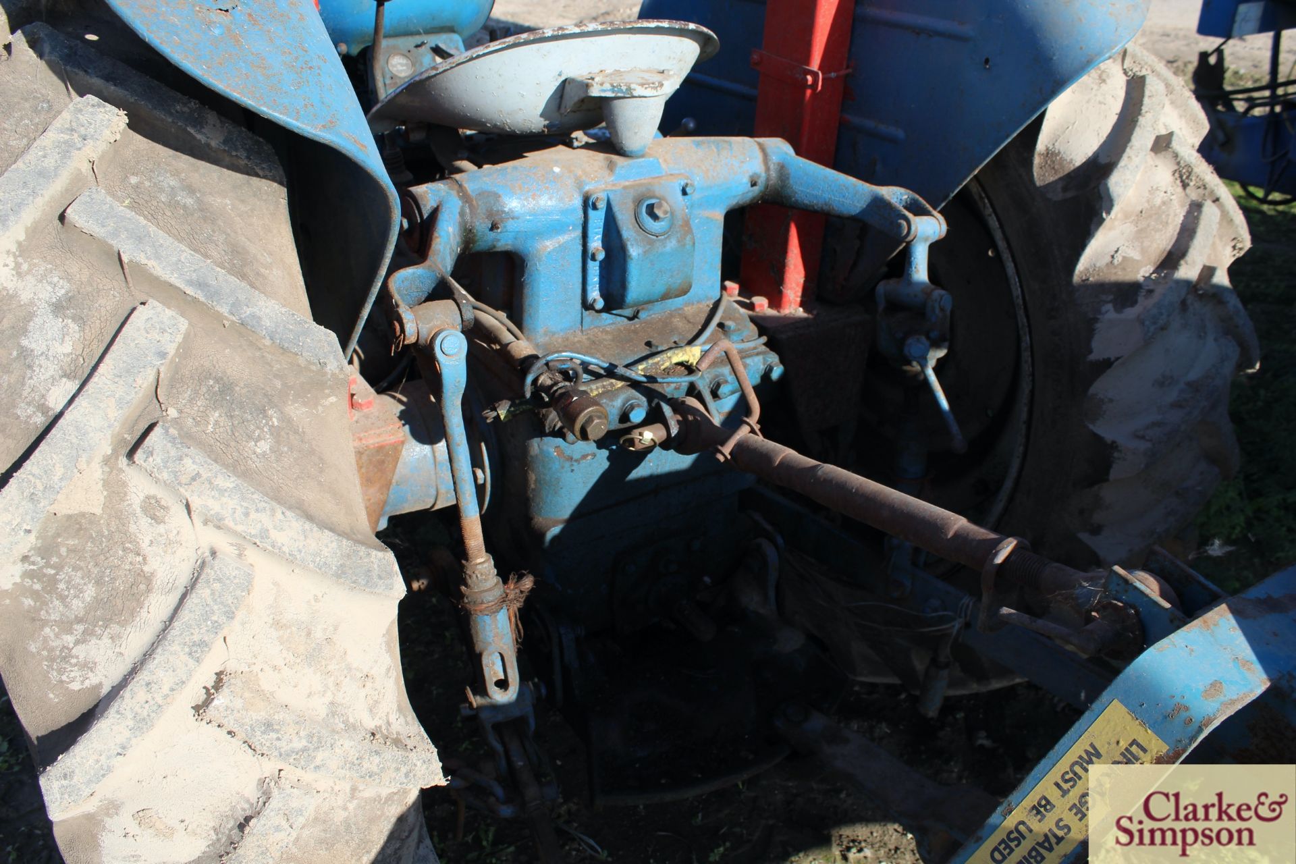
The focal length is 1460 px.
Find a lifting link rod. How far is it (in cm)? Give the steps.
Position in the image: (889, 511)
Edges: (680, 418), (1095, 597)
Span in pixels = sqrt((1095 - 680)^2 + (597 - 418)^2) = 452 px
Physical span: about 47.2 cm
Distance = focal length * physical span / span in pixels = 1460 * 47.2 / 452 = 152.5 cm
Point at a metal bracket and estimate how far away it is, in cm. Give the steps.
Position in the image: (594, 246)
Edges: (591, 308), (597, 190)
Span in pixels = sqrt((597 - 591)^2 + (308 - 190)^2) = 118 px
Physical span: about 14.8 cm
Distance = focal length * physical span / span in pixels = 1460 * 14.8 / 118 = 183.1 cm
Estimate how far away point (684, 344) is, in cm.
189.1
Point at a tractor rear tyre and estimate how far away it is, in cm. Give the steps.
Position in the image: (1080, 341)
Edges: (981, 688), (1157, 61)
Span in pixels = sqrt((1157 - 981)^2 + (688 - 61)^2) = 651 px
Physical span: about 87.3 cm
Distance = focal length * physical span / span in pixels = 1460 * 87.3 / 651 = 195.8 cm
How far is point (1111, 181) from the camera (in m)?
1.882
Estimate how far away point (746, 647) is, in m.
2.078
